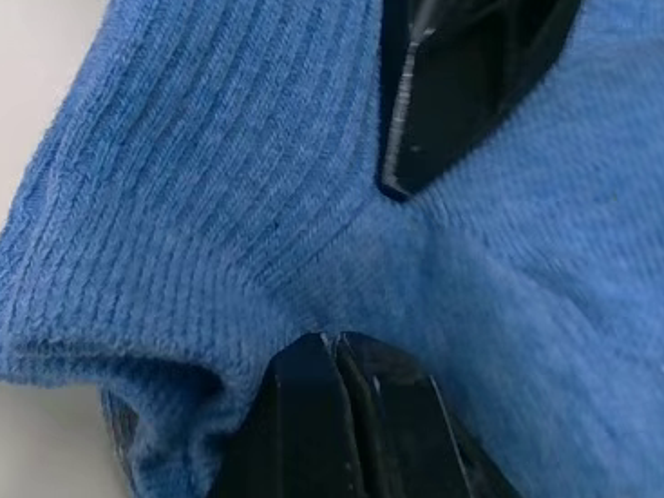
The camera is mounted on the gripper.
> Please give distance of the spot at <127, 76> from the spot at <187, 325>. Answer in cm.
approximately 3.2 centimeters
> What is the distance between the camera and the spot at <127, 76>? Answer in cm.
approximately 8.7 centimeters
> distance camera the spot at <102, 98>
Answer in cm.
approximately 8.5 centimeters
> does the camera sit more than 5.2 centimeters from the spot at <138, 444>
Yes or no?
yes
